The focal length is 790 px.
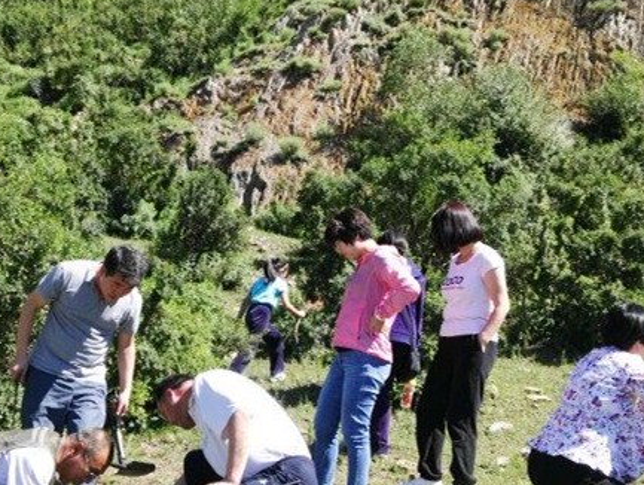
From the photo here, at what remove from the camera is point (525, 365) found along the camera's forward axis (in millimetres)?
11693

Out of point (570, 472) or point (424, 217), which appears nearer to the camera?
point (570, 472)

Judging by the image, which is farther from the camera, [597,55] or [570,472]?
[597,55]

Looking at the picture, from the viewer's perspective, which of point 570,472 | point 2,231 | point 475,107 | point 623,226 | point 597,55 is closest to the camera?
point 570,472

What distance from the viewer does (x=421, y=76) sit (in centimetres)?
2514

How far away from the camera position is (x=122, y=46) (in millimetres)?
31137

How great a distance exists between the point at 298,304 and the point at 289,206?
439 inches

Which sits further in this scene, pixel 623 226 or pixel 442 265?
pixel 623 226

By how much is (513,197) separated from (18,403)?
8.99 metres

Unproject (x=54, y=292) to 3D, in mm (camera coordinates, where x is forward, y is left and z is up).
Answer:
(5240, 1770, -332)

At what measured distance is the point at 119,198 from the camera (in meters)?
21.9

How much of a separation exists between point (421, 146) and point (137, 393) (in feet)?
21.8

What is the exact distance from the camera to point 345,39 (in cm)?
2624

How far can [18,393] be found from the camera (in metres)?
6.75

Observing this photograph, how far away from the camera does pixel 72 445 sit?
14.3ft

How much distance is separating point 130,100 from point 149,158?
255 inches

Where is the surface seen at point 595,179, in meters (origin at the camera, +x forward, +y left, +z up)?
(15.94, -5.46, 1.25)

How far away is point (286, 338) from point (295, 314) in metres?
1.04

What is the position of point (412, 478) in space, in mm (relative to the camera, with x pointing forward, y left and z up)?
(6032, -698, -1816)

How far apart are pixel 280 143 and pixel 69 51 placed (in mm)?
12259

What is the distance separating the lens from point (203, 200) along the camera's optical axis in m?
18.9

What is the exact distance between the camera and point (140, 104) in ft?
88.4

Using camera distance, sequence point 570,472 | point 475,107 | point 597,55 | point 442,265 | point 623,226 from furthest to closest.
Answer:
point 597,55
point 475,107
point 623,226
point 442,265
point 570,472
